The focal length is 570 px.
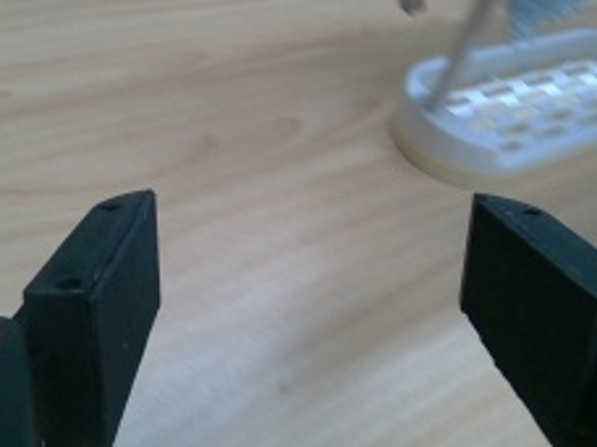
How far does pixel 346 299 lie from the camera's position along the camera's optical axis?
0.688 feet

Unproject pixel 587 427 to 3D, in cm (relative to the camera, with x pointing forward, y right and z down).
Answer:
(7.7, 3.7, 2.6)

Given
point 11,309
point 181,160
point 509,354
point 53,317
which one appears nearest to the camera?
point 53,317

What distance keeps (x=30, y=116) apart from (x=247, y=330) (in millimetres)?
137

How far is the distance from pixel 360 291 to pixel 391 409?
44 mm

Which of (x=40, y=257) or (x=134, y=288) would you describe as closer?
(x=134, y=288)

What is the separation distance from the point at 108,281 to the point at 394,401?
13.7cm

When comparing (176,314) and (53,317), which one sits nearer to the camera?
(53,317)

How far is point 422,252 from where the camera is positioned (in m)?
0.232

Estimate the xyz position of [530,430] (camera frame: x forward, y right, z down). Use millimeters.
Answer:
(191, 74, 66)

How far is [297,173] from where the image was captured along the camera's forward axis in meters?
0.247

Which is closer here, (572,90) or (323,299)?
(323,299)

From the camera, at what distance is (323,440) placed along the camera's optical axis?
174 mm

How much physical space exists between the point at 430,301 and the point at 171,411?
0.335 feet

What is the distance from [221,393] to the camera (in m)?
0.177

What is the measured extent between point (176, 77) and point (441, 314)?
0.166 m

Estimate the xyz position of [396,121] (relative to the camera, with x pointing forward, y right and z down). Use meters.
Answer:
(0.268, 0.045, -0.048)

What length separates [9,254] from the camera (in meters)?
0.192

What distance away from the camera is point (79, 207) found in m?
0.211

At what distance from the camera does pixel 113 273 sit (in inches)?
2.96

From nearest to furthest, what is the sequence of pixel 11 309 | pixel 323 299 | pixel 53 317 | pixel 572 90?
pixel 53 317 → pixel 11 309 → pixel 323 299 → pixel 572 90

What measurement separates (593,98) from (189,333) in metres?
0.250

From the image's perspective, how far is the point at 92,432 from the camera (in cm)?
7.3
